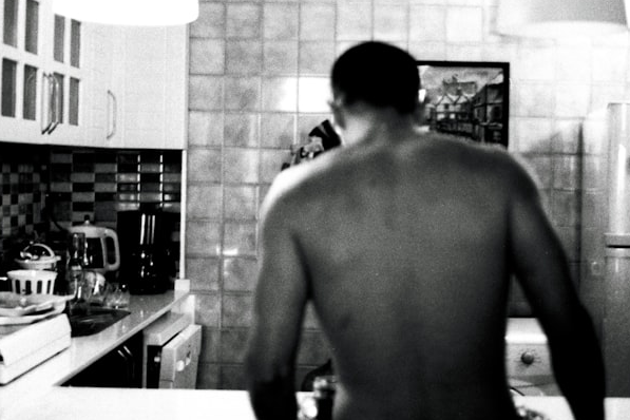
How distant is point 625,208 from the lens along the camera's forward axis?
358 cm

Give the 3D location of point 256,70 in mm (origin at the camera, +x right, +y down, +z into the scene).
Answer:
(-264, -641, 4328)

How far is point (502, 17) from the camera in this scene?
7.32 ft

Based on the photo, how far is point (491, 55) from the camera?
4.24m

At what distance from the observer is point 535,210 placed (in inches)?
57.2

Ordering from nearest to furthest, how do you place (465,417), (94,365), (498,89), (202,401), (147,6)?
(465,417) < (147,6) < (202,401) < (94,365) < (498,89)

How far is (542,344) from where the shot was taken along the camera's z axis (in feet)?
12.5

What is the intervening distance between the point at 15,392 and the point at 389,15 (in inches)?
98.0

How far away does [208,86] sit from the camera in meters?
4.35

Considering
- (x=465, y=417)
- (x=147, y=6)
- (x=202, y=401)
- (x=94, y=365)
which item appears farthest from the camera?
(x=94, y=365)

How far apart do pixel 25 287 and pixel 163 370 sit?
66 cm

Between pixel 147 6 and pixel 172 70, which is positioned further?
pixel 172 70

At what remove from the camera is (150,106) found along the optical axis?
4263 mm

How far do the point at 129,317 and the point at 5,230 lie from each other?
2.53 ft

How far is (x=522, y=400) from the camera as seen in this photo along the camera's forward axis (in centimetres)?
232

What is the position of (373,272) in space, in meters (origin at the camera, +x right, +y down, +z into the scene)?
(0.09, 0.10, 1.45)

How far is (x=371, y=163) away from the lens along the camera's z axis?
1475mm

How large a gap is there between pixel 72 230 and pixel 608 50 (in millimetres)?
2493

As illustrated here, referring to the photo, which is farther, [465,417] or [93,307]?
[93,307]

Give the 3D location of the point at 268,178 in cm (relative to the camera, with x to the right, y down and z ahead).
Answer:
(-21, -14, 436)

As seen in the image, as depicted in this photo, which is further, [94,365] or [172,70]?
[172,70]

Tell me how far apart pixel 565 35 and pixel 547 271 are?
1.08 m

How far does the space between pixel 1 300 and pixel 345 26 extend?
2.04m
